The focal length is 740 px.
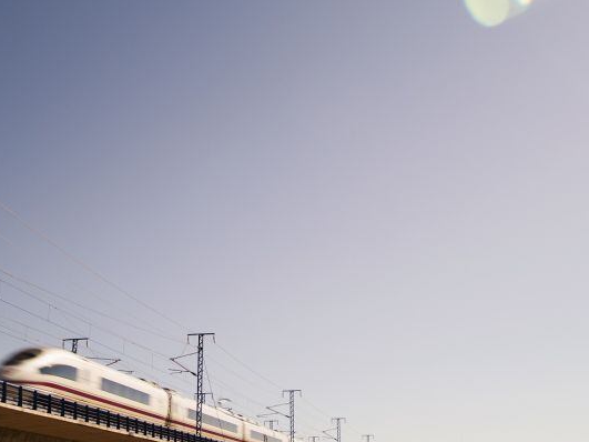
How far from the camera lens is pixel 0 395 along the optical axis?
26.5 m

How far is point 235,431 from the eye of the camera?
56.3 m

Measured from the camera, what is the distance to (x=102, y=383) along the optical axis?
39552mm

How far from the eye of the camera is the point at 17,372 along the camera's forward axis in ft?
118

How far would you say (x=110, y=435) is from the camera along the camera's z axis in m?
32.7

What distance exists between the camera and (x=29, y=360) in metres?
36.6

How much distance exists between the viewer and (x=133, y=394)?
4262cm
